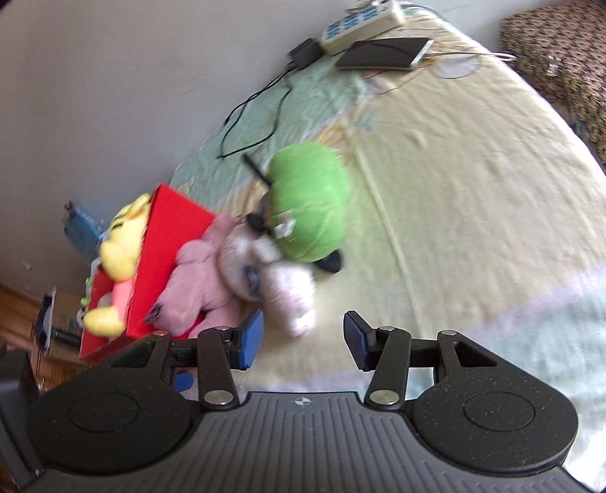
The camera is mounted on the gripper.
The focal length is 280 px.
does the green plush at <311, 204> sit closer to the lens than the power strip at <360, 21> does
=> Yes
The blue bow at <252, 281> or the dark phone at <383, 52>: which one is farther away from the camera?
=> The dark phone
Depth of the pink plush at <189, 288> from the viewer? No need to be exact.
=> ~0.23 m
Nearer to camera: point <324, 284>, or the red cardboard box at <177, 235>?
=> Point <324, 284>
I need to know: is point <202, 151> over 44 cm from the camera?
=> Yes
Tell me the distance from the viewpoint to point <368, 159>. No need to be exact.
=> ~0.28 m
